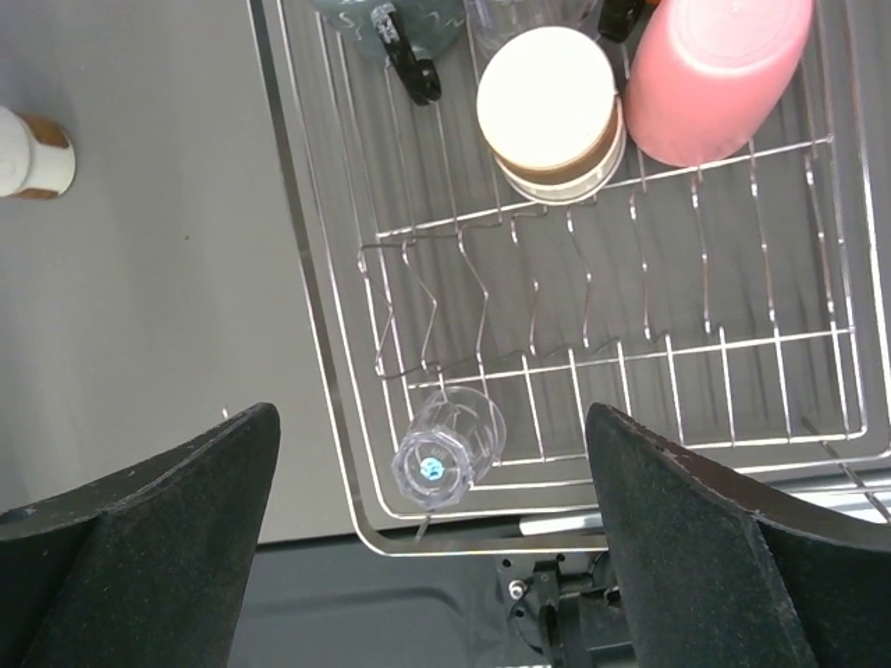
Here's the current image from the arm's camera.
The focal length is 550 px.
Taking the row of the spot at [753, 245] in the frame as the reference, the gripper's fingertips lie below it.
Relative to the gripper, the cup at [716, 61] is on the right.
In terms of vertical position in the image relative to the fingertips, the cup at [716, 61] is further up.
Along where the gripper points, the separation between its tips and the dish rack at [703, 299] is 16.4 centimeters.
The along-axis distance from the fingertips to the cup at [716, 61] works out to 14.0 centimeters.
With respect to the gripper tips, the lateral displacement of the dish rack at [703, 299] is 17.1 centimeters right.
